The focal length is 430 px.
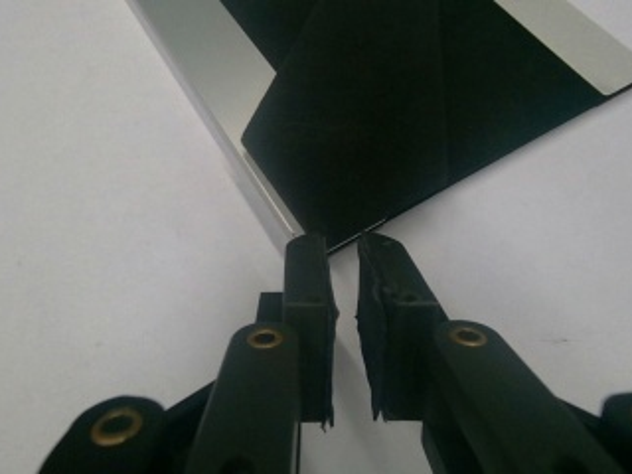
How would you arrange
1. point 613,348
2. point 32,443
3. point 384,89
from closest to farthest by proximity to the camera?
point 32,443
point 613,348
point 384,89

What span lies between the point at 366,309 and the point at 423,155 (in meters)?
0.080

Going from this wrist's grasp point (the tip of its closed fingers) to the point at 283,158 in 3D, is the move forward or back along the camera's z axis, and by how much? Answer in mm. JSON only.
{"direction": "forward", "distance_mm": 30}

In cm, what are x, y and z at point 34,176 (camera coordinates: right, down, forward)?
(-9.3, -2.0, 13.9)

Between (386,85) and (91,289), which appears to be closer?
(91,289)

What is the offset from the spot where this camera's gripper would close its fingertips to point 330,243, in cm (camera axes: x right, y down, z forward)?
(-0.2, -0.4, 2.1)

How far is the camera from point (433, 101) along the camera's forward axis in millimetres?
159

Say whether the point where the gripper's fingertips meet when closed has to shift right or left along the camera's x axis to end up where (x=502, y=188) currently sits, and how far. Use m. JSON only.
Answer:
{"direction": "right", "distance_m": 0.058}

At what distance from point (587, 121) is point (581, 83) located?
1.8 centimetres

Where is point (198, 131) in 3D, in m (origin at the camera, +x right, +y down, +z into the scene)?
(-0.042, -0.037, 0.151)

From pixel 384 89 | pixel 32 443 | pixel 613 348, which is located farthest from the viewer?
pixel 384 89

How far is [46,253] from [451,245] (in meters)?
0.125

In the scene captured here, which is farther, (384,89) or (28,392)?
(384,89)

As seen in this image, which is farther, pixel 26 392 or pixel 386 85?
pixel 386 85

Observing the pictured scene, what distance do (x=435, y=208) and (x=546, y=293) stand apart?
0.138 feet

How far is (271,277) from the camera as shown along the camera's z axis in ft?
0.422

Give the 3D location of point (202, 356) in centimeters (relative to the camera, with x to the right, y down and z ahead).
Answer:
(-3.1, 3.3, 11.8)

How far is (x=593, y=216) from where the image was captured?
0.477ft

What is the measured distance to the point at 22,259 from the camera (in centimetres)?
12.6

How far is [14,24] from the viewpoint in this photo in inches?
6.64

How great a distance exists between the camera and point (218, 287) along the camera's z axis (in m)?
0.126

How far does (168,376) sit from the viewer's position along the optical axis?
0.376 ft

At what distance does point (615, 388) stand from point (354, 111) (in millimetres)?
115

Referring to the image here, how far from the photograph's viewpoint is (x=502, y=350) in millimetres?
65

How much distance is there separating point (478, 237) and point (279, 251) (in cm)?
6.4

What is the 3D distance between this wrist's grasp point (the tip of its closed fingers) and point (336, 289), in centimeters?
1.2

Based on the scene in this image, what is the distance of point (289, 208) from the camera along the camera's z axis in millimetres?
138
